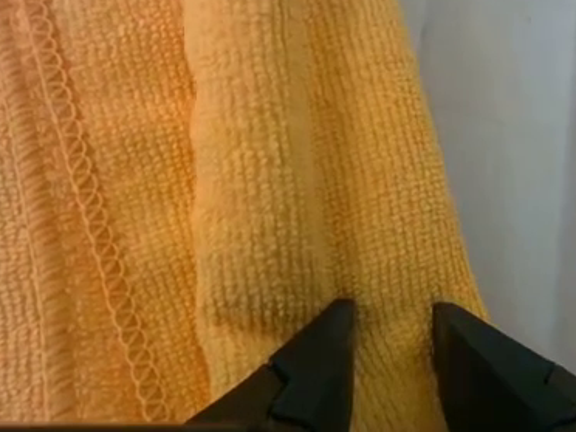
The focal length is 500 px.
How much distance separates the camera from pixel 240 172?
0.323 ft

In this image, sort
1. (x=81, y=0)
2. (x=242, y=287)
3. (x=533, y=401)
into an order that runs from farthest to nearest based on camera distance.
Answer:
(x=81, y=0), (x=242, y=287), (x=533, y=401)

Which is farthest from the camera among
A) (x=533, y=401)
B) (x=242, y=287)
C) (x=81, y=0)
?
(x=81, y=0)

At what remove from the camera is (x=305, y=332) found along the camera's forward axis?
3.42 inches

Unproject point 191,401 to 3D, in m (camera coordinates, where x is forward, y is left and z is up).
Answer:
(0.103, 0.019, -0.038)

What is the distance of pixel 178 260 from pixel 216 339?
0.065 feet

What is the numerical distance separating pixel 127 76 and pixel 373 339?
0.078m

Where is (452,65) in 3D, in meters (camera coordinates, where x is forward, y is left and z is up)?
(0.132, -0.045, 0.041)

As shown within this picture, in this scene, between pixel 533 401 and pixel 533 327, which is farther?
pixel 533 327

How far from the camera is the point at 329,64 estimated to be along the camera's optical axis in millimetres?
113

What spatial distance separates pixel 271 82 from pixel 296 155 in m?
0.015

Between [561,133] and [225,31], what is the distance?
9.4cm

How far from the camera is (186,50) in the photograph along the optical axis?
110mm

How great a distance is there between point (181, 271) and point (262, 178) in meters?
0.027

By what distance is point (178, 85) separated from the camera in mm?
116

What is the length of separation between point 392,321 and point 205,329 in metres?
0.038

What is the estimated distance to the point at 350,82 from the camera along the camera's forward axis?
113mm

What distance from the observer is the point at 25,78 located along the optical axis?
0.114 meters

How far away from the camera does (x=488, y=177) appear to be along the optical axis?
0.127 m

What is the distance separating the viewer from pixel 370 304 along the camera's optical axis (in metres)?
0.103

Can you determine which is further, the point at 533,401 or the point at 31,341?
the point at 31,341

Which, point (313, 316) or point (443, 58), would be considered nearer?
point (313, 316)

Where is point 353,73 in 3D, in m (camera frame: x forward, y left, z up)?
(0.113, -0.015, 0.032)
